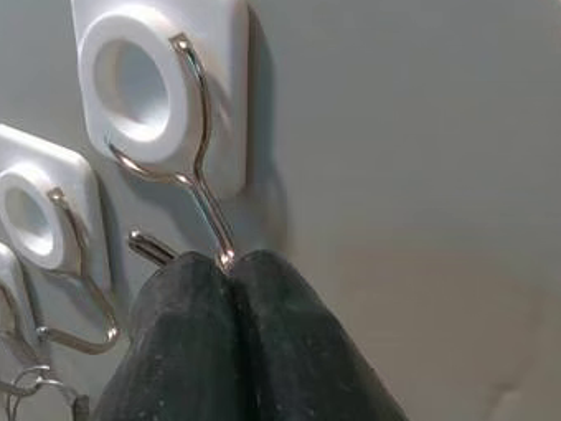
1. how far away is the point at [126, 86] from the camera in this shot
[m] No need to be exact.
around 0.13 m
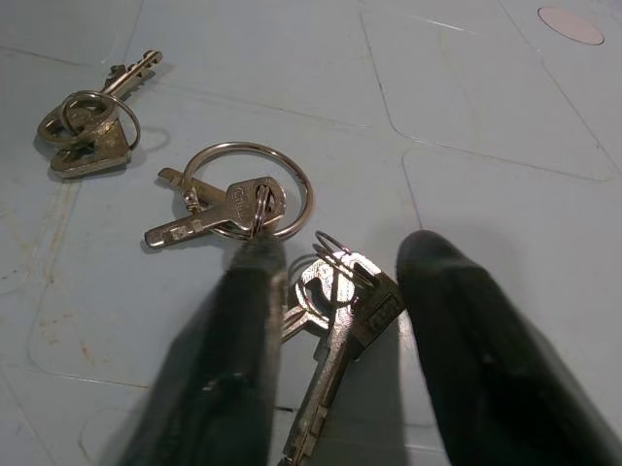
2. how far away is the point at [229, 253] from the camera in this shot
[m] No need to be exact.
around 0.11 m
